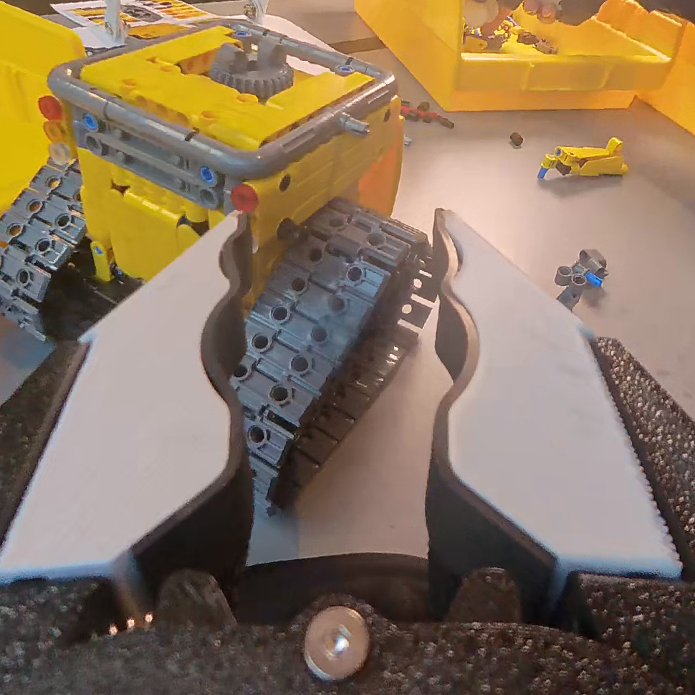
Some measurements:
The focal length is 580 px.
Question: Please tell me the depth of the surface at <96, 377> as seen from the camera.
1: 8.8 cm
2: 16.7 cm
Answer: 1

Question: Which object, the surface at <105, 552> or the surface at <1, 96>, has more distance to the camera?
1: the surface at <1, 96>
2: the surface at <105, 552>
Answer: 1

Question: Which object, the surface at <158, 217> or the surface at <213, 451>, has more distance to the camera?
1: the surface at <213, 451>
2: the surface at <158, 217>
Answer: 2

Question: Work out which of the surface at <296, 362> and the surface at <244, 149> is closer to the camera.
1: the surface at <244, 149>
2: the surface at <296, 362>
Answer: 1

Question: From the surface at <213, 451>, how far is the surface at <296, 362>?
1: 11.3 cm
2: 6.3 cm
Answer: 1

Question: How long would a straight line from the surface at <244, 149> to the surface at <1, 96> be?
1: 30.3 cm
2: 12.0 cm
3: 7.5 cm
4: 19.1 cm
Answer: 4

